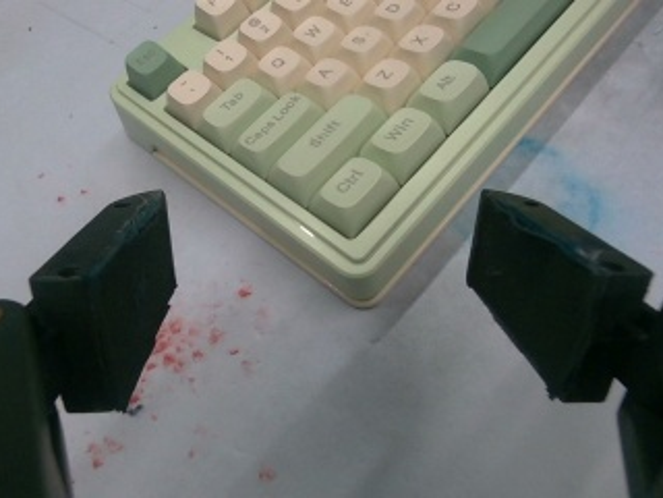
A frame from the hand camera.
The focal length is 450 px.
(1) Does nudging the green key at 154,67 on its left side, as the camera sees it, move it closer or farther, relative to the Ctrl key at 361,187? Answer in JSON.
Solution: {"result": "closer"}
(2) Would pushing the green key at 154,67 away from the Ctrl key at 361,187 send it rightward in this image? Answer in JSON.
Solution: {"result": "no"}
